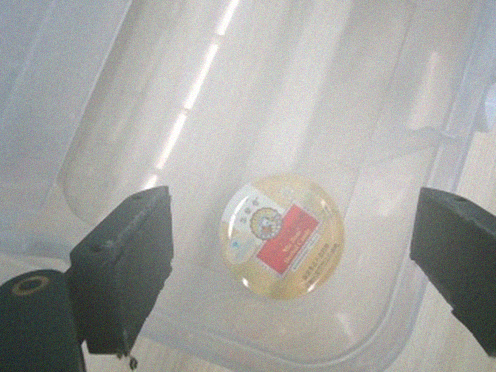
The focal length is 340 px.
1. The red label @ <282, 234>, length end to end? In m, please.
It's about 0.035 meters long.
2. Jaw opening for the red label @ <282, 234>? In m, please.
I'd put it at 0.016 meters.
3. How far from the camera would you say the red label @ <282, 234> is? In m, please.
Depth: 0.188 meters.
